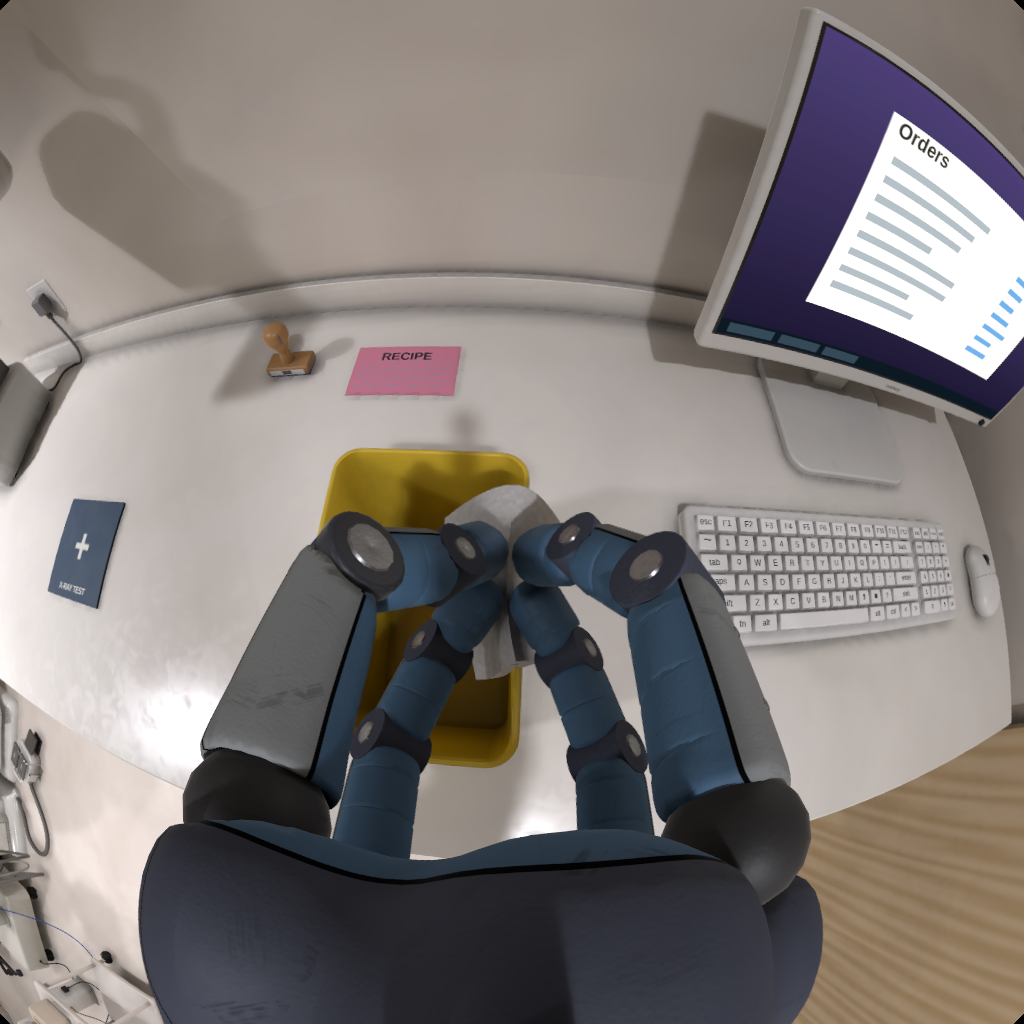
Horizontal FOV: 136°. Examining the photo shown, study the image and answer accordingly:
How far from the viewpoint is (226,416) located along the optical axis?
1.465ft

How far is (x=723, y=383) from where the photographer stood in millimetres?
480

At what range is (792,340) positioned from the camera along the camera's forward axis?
326 millimetres

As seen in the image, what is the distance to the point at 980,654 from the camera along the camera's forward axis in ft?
1.085

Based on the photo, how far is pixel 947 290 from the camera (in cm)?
21.9

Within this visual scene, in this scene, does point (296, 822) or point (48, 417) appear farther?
point (48, 417)

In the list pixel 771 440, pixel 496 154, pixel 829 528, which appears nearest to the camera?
pixel 496 154

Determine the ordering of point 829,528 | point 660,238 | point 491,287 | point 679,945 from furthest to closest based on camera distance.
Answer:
point 491,287 > point 660,238 > point 829,528 > point 679,945

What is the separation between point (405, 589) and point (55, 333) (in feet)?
3.356

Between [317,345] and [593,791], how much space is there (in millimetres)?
560

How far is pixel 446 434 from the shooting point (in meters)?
0.437

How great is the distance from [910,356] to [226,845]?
567mm

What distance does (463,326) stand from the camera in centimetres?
50.3

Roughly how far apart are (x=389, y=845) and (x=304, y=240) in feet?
1.910

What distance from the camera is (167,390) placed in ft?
1.535

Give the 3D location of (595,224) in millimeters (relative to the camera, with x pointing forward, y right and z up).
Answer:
(406, 94, 323)

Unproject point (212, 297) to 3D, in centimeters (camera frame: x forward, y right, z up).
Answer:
(47.8, -44.5, 31.9)

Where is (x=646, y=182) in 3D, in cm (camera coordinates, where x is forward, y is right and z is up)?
(34.7, 14.1, 34.7)

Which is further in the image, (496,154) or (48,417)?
(48,417)

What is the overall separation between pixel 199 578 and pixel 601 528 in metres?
0.442

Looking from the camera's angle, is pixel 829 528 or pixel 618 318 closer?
pixel 829 528

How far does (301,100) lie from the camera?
0.250 metres

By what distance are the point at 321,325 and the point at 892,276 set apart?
653 mm
